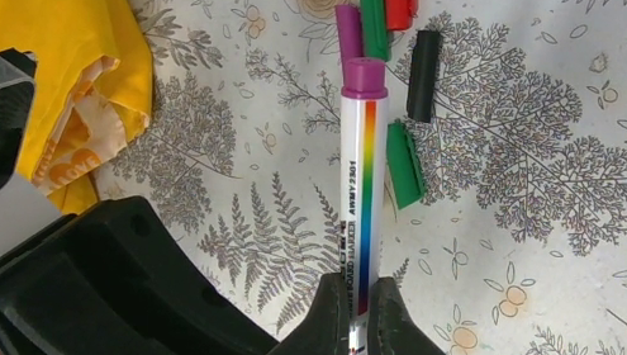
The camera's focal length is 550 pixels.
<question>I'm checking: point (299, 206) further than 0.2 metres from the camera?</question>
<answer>yes</answer>
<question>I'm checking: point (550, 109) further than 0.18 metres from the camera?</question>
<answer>yes</answer>
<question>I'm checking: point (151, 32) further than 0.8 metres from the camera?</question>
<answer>no</answer>
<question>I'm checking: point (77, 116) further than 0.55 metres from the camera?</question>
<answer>no</answer>
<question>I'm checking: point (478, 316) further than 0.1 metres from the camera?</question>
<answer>yes</answer>
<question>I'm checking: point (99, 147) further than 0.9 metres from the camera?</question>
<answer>no</answer>
